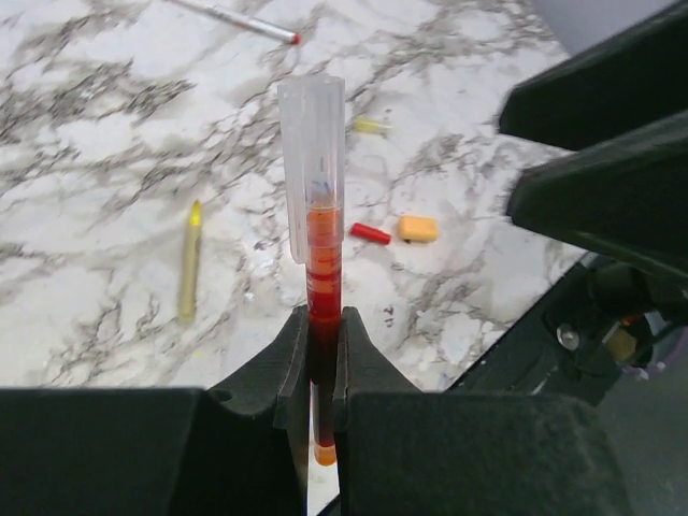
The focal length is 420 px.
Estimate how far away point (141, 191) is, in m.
0.352
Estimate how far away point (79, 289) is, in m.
0.314
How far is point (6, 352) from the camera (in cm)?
28.7
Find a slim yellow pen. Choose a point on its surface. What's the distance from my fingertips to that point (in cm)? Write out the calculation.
Where the fingertips would meet: at (328, 316), depth ≈ 14.9 cm
Slim yellow pen: at (191, 239), depth ≈ 34.8 cm
Ahead = object depth - fingertip depth = 34.8 - 14.9 = 19.9 cm
Right of the fingertips ≈ -12.2 cm
Down from the fingertips ≈ -3.9 cm
Total distance = √(ahead² + right² + down²) = √(19.9² + (-12.2)² + (-3.9)²) = 23.7 cm
